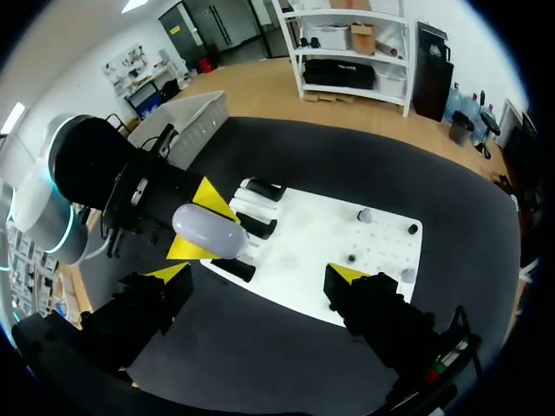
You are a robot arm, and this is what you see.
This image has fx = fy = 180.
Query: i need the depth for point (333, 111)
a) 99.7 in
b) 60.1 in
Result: b) 60.1 in
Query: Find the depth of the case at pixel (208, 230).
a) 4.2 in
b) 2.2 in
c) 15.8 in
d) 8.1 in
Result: a) 4.2 in
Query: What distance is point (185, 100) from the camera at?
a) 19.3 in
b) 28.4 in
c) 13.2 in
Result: a) 19.3 in
